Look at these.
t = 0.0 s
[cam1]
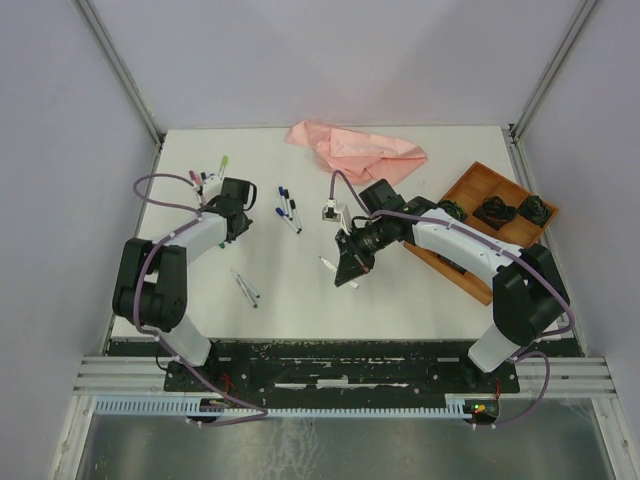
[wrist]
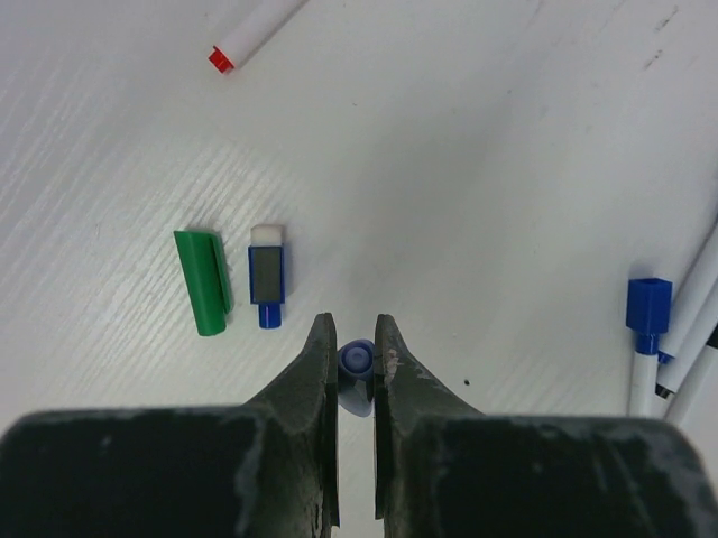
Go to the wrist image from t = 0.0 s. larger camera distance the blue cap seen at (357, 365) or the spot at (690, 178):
The spot at (690, 178)
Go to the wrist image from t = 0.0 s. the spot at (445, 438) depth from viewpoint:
39 millimetres
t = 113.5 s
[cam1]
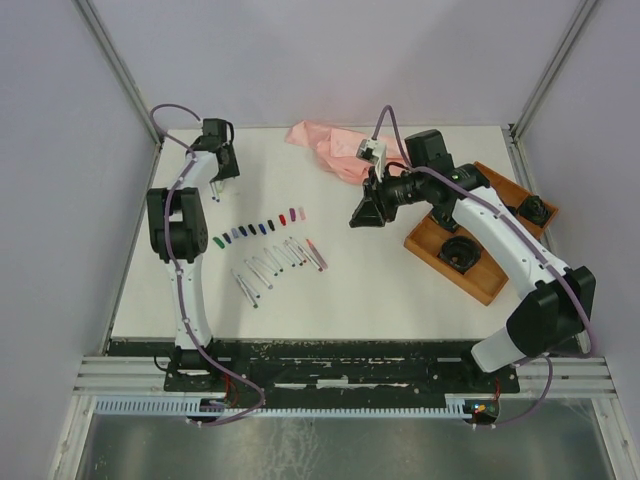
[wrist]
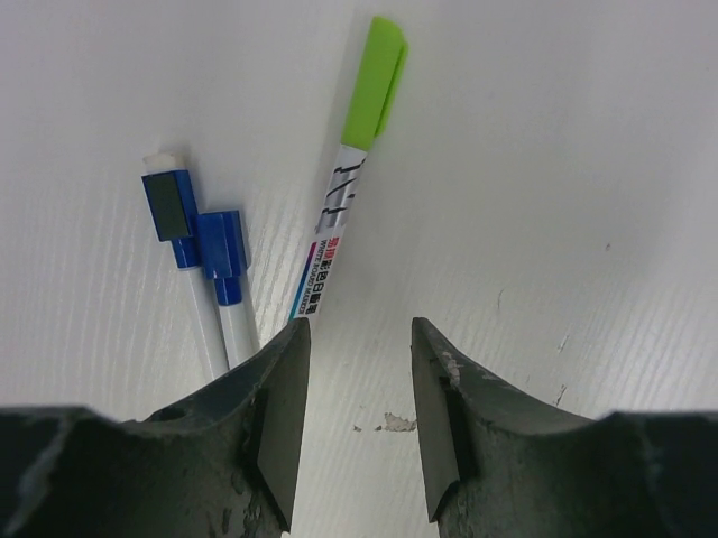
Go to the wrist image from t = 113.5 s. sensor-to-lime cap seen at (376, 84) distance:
144 millimetres
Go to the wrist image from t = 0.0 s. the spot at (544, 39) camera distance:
173 millimetres
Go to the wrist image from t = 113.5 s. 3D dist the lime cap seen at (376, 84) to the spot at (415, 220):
48 millimetres
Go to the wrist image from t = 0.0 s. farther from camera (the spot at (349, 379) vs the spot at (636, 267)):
The spot at (636, 267)
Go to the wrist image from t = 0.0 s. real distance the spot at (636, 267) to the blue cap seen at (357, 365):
147 millimetres
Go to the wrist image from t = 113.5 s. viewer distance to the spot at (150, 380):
174 millimetres
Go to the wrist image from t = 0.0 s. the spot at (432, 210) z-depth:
178 millimetres
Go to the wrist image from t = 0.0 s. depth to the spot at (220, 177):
166 millimetres
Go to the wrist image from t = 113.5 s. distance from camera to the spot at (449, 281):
165 millimetres
